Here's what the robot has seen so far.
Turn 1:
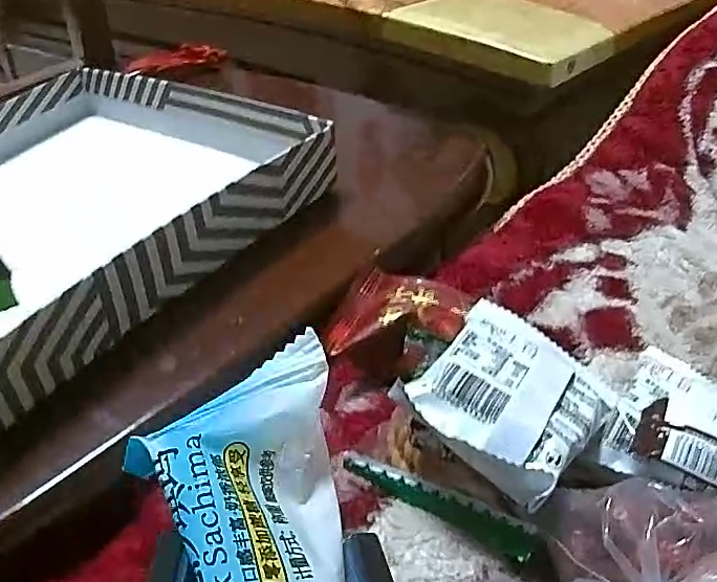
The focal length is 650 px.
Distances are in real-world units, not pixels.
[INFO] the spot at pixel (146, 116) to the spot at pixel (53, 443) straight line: 0.246 m
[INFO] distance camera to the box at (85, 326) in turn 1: 0.223 m
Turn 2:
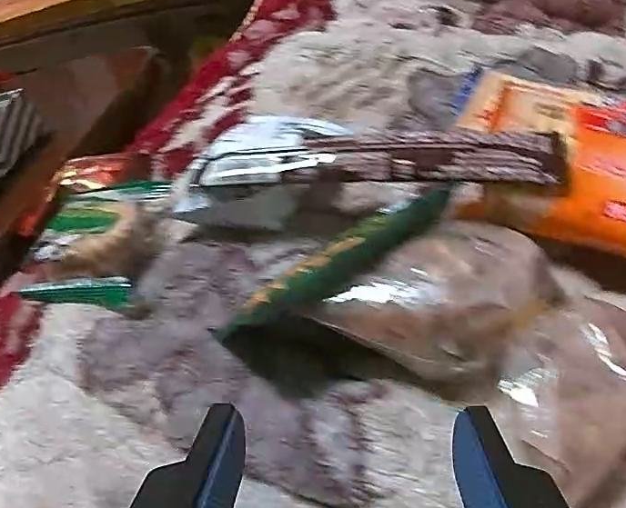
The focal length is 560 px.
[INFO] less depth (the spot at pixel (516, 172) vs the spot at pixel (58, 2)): The spot at pixel (516, 172)
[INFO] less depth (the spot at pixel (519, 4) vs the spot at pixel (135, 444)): The spot at pixel (135, 444)
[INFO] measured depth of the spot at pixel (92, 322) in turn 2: 0.214 m
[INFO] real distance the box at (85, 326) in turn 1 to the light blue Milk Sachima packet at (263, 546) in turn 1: 0.153 m
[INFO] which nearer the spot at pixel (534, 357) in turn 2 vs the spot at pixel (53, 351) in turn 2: The spot at pixel (534, 357) in turn 2
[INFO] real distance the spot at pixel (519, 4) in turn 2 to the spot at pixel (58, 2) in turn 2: 0.540 m
